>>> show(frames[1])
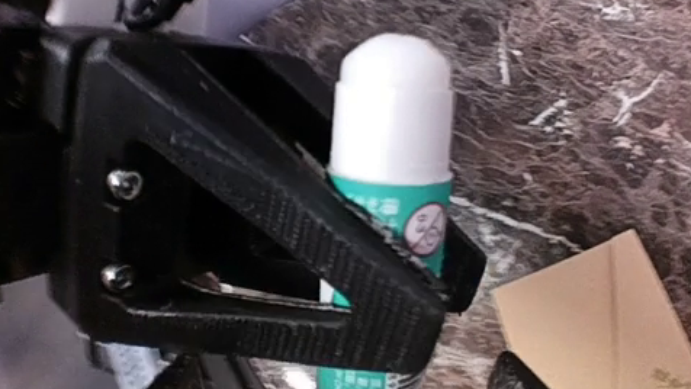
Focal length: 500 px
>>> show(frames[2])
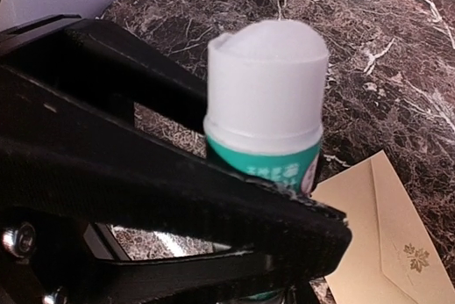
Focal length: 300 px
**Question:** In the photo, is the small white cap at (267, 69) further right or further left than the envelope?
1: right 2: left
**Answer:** 2

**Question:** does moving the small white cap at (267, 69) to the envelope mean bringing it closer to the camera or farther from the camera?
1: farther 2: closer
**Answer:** 1

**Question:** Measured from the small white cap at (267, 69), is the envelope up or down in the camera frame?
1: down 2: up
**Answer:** 1

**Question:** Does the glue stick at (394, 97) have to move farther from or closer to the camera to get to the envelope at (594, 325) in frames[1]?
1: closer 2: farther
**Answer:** 2

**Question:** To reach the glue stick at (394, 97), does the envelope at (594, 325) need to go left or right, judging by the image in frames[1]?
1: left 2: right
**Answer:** 1

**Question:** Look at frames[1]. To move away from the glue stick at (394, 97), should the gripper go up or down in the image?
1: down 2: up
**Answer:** 1

